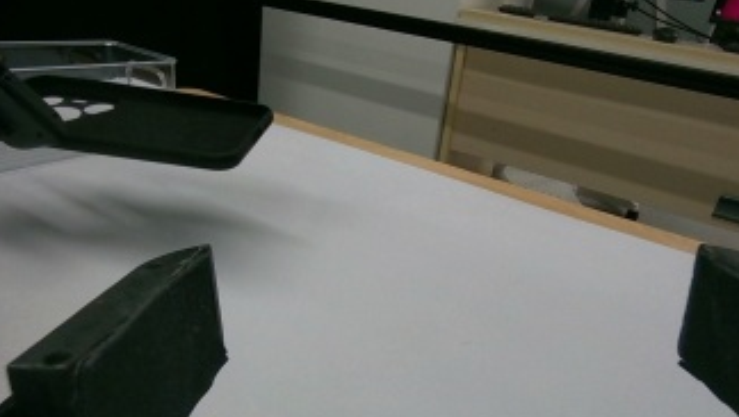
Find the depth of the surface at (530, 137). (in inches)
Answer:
57.2 in
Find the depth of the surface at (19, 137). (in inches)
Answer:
10.8 in
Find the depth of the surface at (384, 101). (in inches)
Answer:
64.4 in
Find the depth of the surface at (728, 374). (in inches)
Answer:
3.0 in
